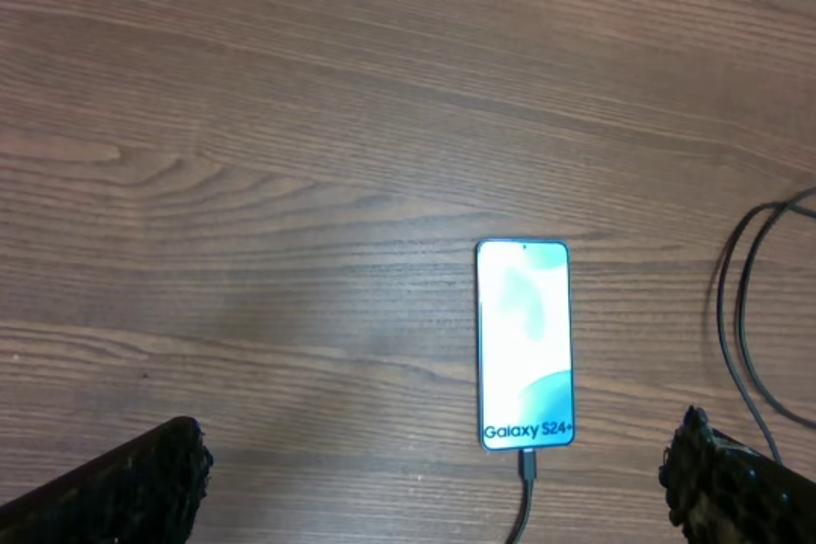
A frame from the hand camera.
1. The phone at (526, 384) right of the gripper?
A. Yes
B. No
A.
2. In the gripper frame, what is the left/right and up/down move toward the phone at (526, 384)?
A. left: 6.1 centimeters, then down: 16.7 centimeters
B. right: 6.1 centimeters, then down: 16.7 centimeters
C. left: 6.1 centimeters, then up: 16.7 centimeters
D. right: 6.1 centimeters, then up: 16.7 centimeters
B.
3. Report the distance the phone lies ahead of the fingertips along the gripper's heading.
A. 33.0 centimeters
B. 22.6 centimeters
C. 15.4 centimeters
B.
